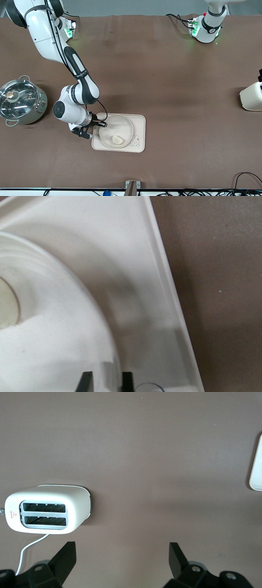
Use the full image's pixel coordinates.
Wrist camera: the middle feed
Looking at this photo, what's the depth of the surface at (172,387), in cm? Estimated at 15.2 cm.
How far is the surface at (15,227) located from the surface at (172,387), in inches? 6.5 in or so.
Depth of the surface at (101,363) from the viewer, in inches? About 6.2 in.
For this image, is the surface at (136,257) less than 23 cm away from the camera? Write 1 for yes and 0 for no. 1
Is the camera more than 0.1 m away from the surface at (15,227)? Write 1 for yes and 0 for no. 1
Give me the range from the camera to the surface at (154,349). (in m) 0.151 m from the camera.
